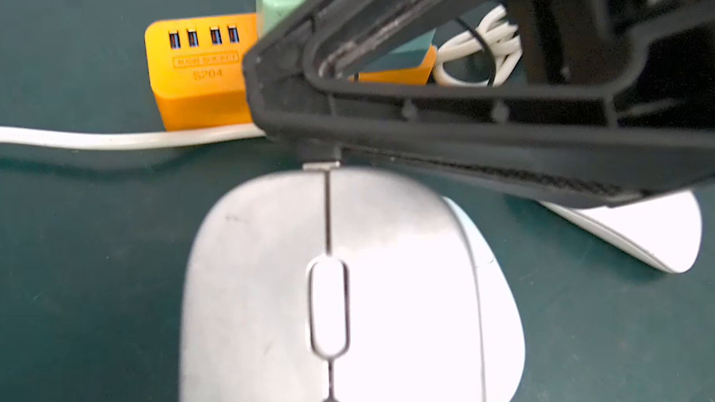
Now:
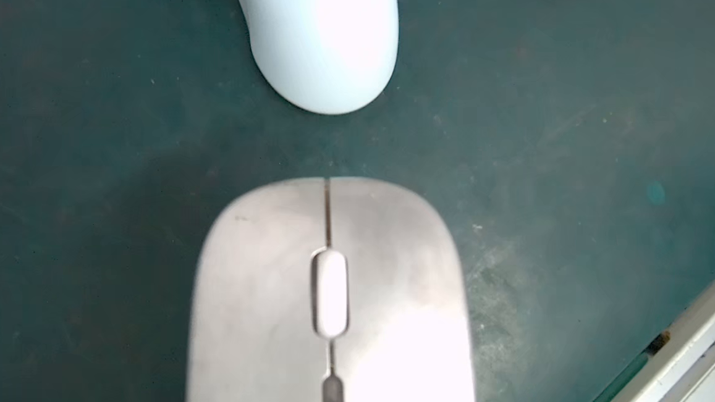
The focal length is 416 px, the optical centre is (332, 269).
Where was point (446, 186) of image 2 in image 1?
out of view
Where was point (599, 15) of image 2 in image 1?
[685, 307]
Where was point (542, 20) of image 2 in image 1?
[636, 316]
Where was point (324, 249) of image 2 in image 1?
moved
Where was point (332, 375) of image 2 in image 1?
moved
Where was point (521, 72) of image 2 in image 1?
[626, 363]
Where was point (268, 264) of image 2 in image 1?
moved
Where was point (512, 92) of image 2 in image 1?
[621, 381]
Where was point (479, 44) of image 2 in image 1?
[586, 342]
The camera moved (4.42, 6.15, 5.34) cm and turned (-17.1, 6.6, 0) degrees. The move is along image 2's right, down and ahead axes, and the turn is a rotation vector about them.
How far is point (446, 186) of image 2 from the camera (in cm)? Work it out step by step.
In image 1: out of view, so can't triangulate
Estimated depth ≈ 17.8 cm
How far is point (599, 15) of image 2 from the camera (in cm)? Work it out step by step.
In image 1: (685, 307)
Lens distortion: small, but non-square pixels can throw off triangulation
Estimated depth ≈ 20.1 cm
